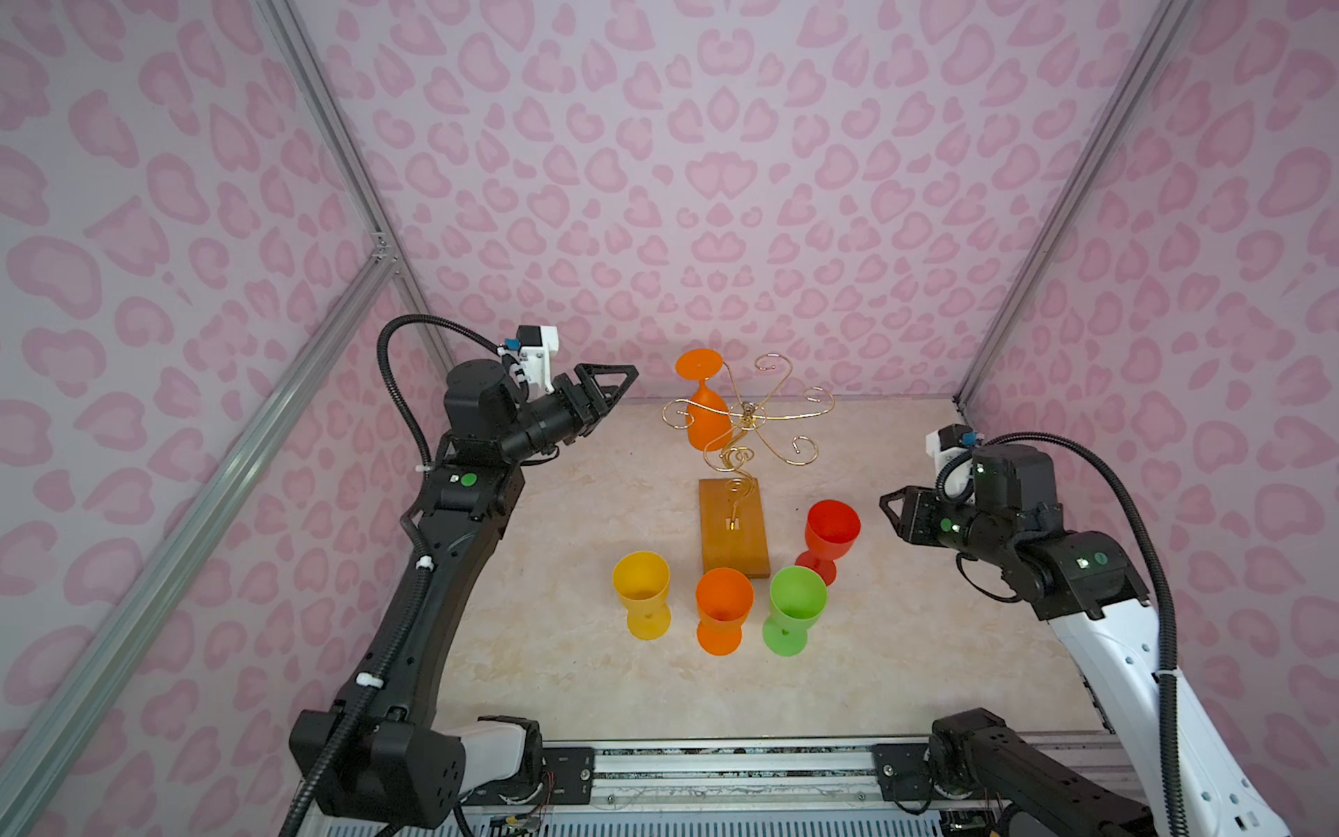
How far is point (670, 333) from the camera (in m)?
1.12
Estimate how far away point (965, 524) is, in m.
0.57
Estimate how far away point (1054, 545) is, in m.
0.46
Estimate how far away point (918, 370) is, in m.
1.21
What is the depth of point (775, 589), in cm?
76.7
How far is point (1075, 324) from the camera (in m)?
0.93
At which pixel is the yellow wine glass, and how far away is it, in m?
(642, 580), 0.836 m
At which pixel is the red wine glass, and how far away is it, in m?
(832, 525), 0.857 m
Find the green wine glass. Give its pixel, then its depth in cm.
(799, 598), 81.8 cm
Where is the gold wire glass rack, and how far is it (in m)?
(731, 457), 0.842 m
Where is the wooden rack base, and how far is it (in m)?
(733, 538), 0.990 m
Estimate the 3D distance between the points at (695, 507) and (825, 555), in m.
0.28
